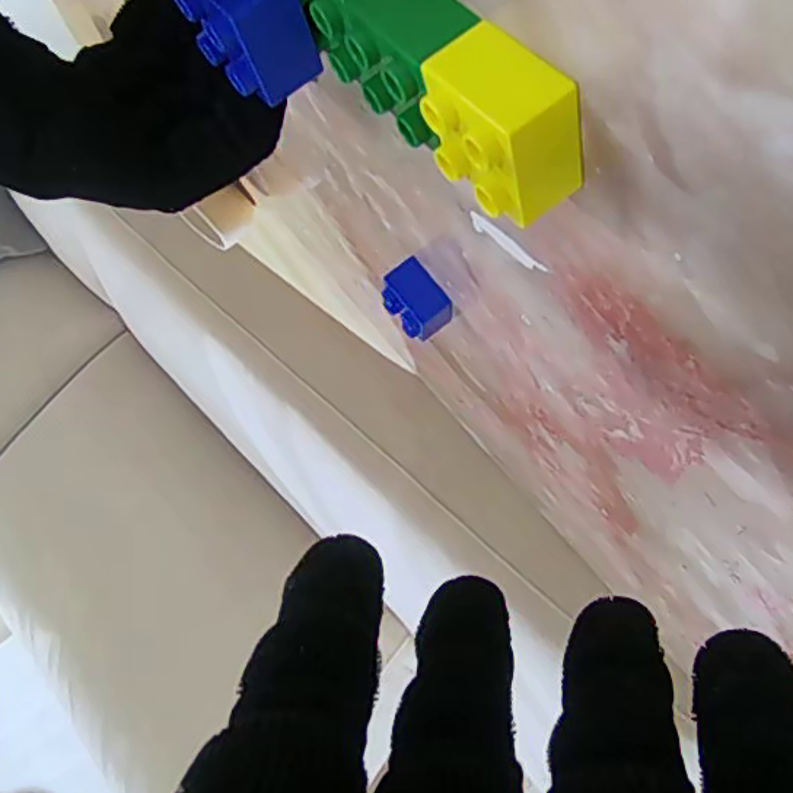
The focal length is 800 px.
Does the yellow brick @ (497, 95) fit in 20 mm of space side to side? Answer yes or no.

No.

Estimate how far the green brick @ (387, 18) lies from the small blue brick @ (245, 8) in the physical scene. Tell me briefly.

Estimated: 43 mm.

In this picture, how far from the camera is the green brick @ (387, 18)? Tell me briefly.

187 mm or so.

